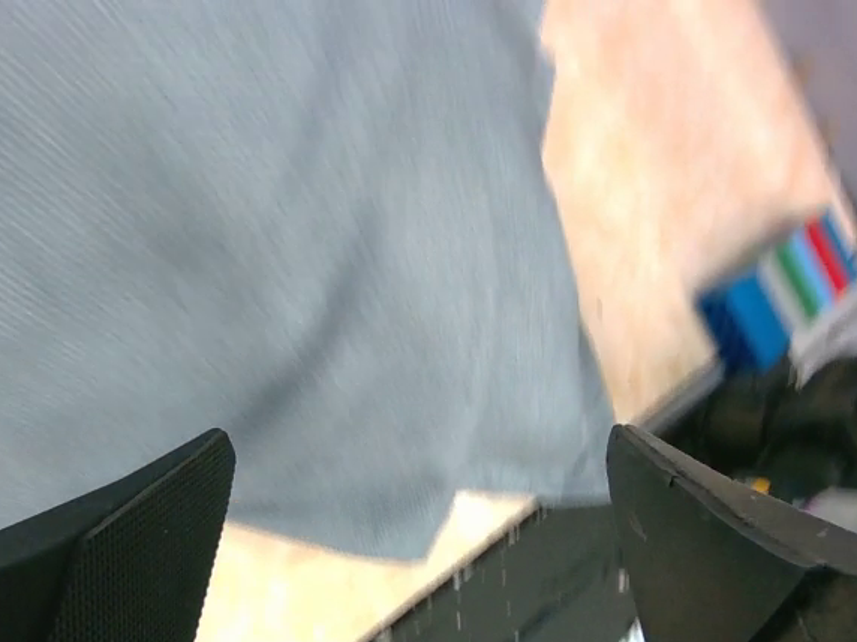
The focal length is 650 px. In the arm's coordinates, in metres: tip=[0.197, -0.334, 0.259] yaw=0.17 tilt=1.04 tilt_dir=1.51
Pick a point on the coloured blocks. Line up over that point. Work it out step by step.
Coloured blocks: at (773, 277)
Spot straight below the gripper: (325, 442)
Offset right in the picture ~ 0.366 m
Offset up in the picture ~ 0.124 m
Picture right, in the arm's axes = (cos(yaw), sin(yaw)) = (cos(0.17), sin(0.17)) = (0.986, 0.169)
Picture up, in the arm's axes = (-sin(yaw), cos(yaw)) = (-0.169, 0.986)
Move = offset right * picture right + offset up * picture up = 0.366 * (0.986, 0.169) + 0.124 * (-0.169, 0.986) = (0.340, 0.184) m
Target = tip + move = (0.197, -0.334) + (0.340, 0.184) = (0.537, -0.150) m
Length of the move = sqrt(0.340**2 + 0.184**2) = 0.387 m
Already lined up (within 0.02 m)? 0.387 >= 0.02, so no
